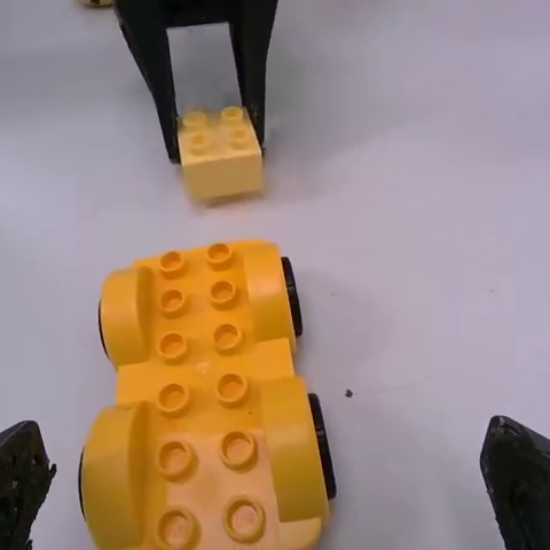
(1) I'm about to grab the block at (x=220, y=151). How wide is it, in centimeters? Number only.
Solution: 3
